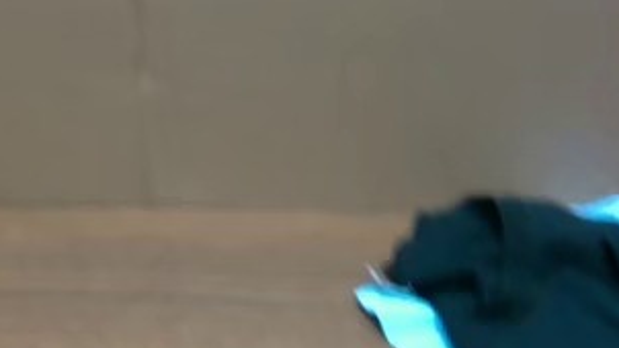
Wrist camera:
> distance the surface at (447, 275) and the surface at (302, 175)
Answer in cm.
around 19.9 centimeters
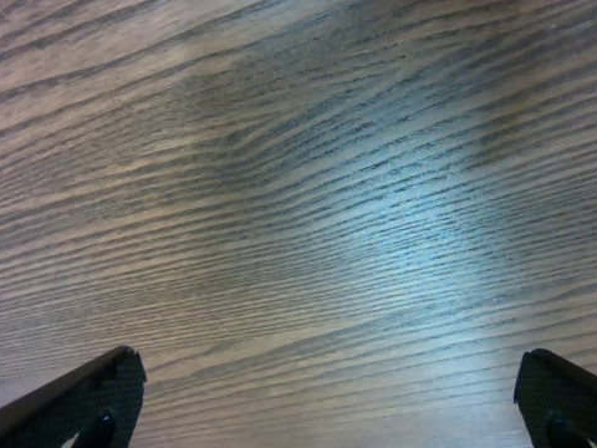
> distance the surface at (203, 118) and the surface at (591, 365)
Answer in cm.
around 18.0 centimeters
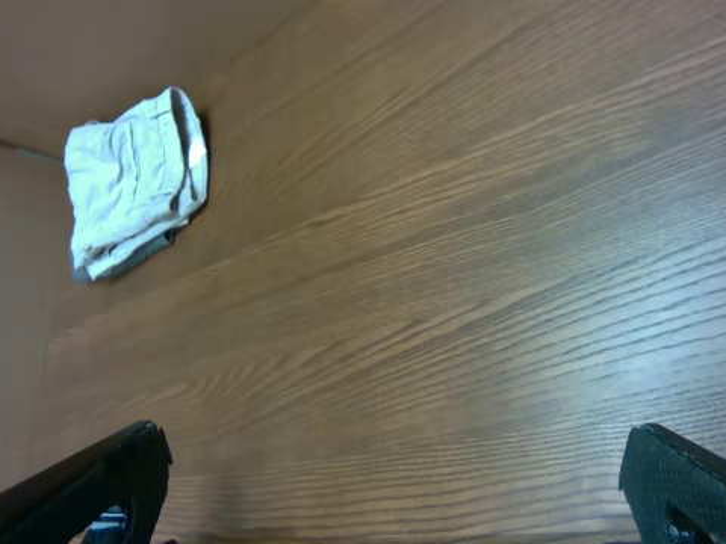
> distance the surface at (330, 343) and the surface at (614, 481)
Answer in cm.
around 30.9 centimeters
